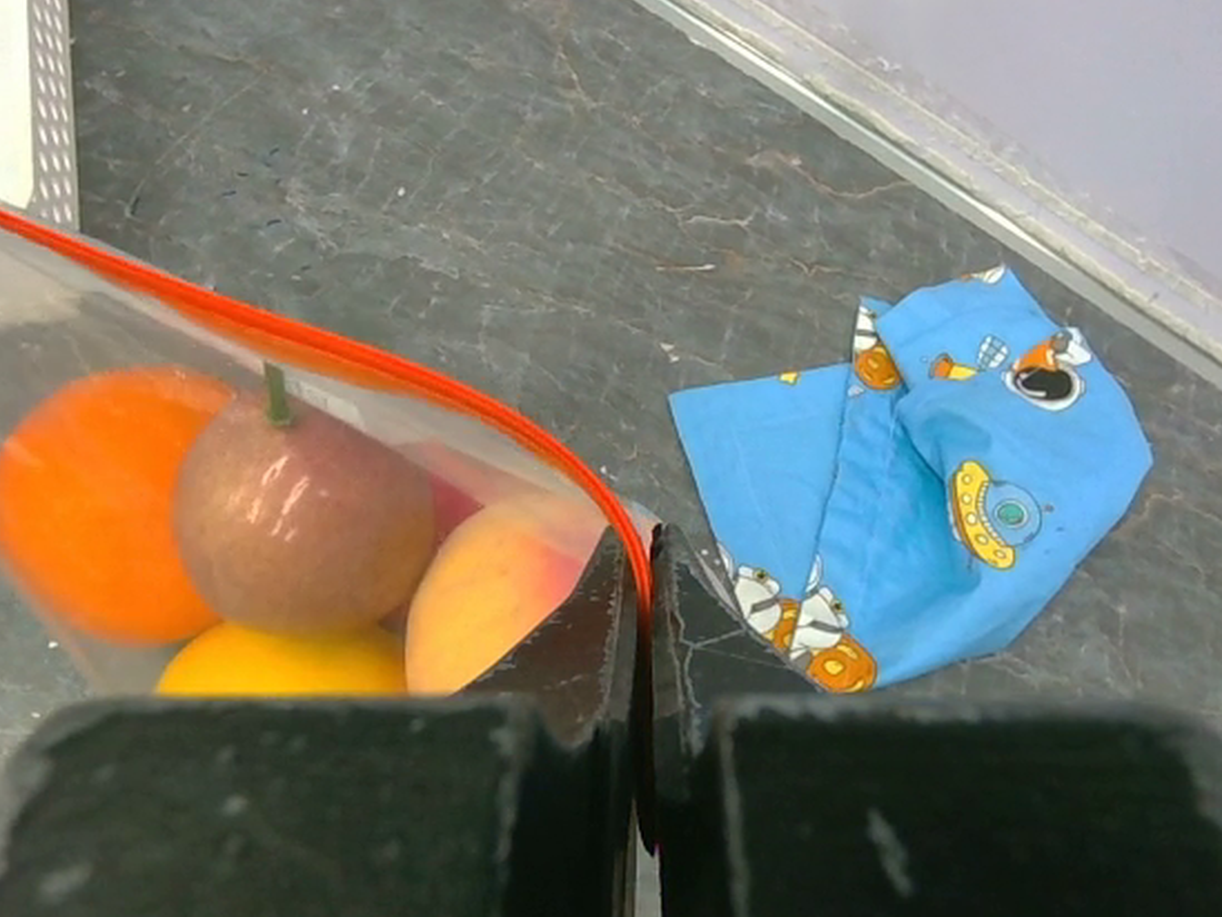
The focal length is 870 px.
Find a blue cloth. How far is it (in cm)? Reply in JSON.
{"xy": [909, 495], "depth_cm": 43.6}
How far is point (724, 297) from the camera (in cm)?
47.2
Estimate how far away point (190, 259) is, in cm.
41.1
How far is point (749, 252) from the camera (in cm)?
49.0
